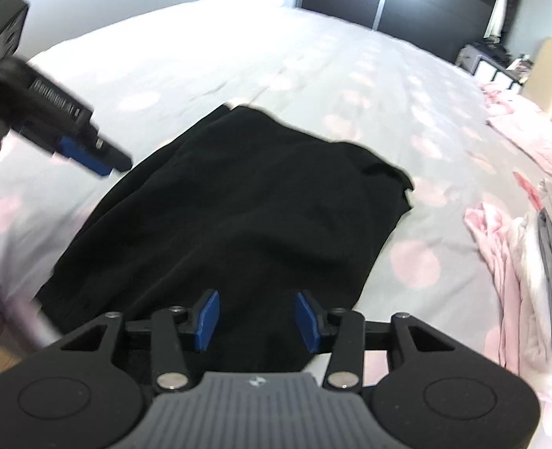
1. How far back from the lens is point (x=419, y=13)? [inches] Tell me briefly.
Along the camera's viewing axis, point (x=419, y=13) is 59.2 in out.
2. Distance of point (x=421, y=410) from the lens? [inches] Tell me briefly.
Looking through the camera, point (x=421, y=410) is about 1.7 in away.
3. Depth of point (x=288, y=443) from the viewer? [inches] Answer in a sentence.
The distance between the camera and point (x=288, y=443) comes out to 1.5 in.
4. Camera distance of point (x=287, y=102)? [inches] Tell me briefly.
Point (x=287, y=102) sits 19.4 in from the camera.
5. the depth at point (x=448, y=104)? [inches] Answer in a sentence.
Seen from the camera, point (x=448, y=104) lies at a depth of 26.8 in.
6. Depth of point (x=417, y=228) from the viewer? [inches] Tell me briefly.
The camera is separated from point (x=417, y=228) by 13.5 in.
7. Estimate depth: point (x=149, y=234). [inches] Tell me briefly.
Point (x=149, y=234) has a depth from the camera of 10.4 in.
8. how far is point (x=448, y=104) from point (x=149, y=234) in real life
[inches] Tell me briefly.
Between point (x=149, y=234) and point (x=448, y=104), the distance is 33.0 in.
